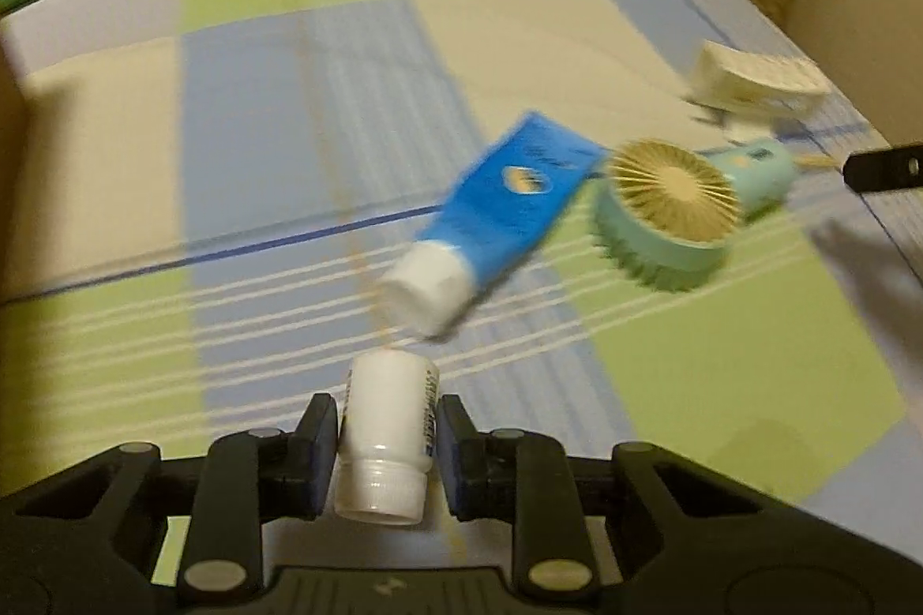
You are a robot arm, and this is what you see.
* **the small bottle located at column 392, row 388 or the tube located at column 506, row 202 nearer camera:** The small bottle
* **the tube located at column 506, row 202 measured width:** 3.7 cm
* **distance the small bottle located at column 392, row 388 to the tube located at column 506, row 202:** 11.4 cm
